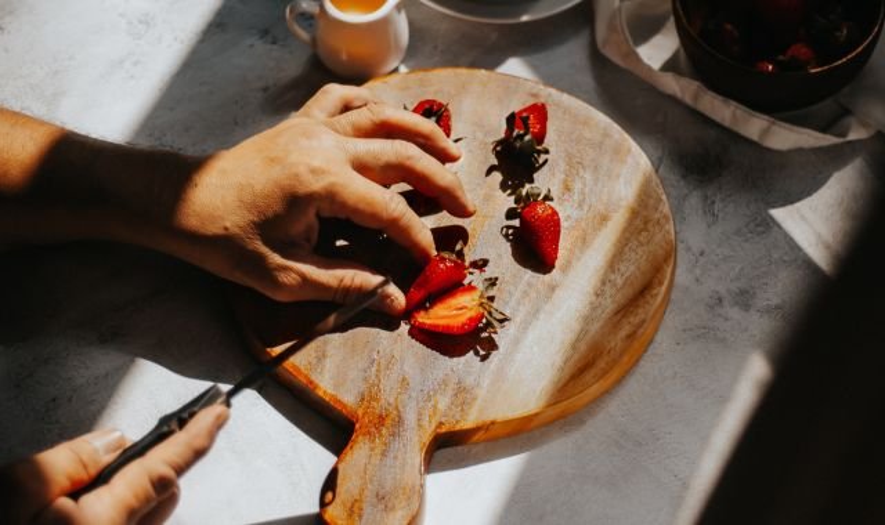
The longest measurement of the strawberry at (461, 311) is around 0.054 metres.
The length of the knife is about 0.187 metres.
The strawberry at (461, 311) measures 0.026 metres across.
